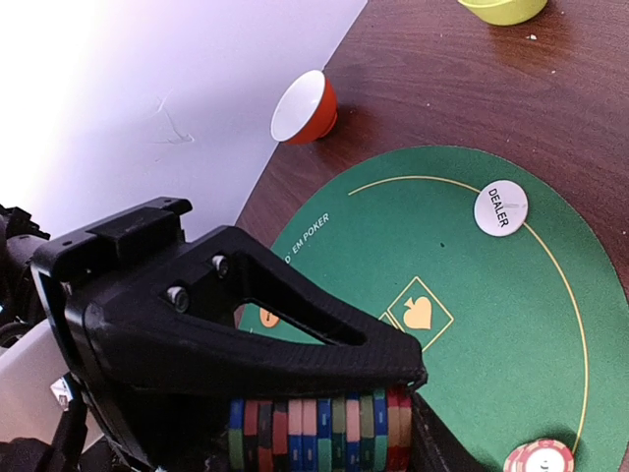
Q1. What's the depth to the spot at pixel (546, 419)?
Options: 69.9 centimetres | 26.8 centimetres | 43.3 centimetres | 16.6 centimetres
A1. 16.6 centimetres

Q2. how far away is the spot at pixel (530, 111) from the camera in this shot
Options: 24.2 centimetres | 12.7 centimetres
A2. 24.2 centimetres

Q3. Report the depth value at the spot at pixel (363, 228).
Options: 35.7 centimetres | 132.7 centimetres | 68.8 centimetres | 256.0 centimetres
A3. 35.7 centimetres

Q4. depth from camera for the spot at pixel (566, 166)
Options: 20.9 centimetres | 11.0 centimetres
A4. 20.9 centimetres

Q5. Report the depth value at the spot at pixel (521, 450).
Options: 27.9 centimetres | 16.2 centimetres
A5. 16.2 centimetres

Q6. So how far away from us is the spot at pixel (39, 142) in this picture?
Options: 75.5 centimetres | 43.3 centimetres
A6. 43.3 centimetres

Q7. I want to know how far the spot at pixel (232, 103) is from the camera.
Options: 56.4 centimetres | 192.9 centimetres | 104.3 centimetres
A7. 56.4 centimetres

